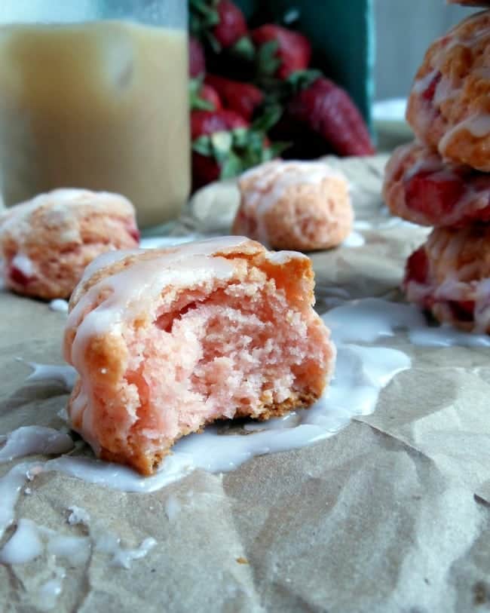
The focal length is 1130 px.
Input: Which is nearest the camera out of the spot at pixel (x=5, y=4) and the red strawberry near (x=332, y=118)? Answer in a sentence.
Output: Measured from the camera, the closer of the spot at pixel (x=5, y=4) and the red strawberry near (x=332, y=118) is the spot at pixel (x=5, y=4).
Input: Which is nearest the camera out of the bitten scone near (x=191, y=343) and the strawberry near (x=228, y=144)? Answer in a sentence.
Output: Measured from the camera, the closer of the bitten scone near (x=191, y=343) and the strawberry near (x=228, y=144) is the bitten scone.
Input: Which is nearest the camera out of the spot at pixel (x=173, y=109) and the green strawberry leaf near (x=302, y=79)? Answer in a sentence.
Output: Measured from the camera, the closer of the spot at pixel (x=173, y=109) and the green strawberry leaf near (x=302, y=79) is the spot at pixel (x=173, y=109).
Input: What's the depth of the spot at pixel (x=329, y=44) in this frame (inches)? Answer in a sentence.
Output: The distance from the camera to the spot at pixel (x=329, y=44) is 17.9 inches.
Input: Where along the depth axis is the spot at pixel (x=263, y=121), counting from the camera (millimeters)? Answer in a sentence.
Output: The spot at pixel (x=263, y=121) sits 417 millimeters from the camera.
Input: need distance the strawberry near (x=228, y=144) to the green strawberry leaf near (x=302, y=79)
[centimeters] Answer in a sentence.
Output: From the strawberry near (x=228, y=144) to the green strawberry leaf near (x=302, y=79) it is 5.2 centimeters.
